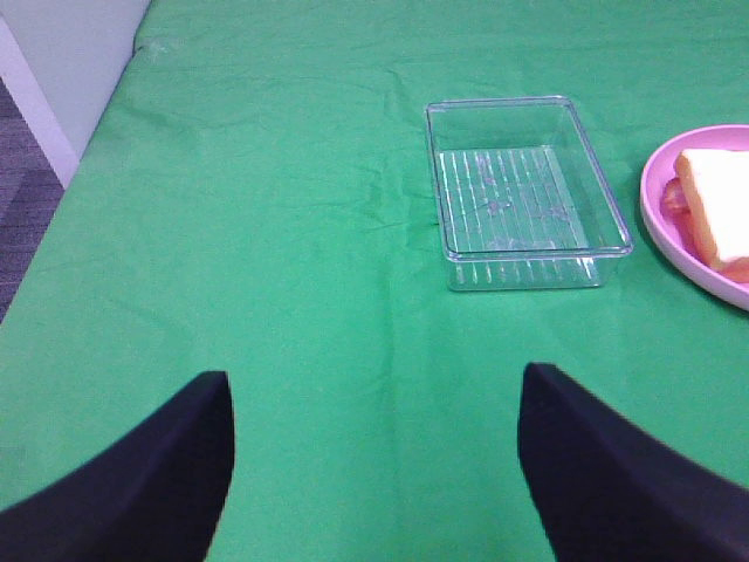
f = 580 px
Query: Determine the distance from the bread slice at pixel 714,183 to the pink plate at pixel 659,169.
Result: 5.4cm
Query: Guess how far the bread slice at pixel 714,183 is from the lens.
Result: 46.3cm
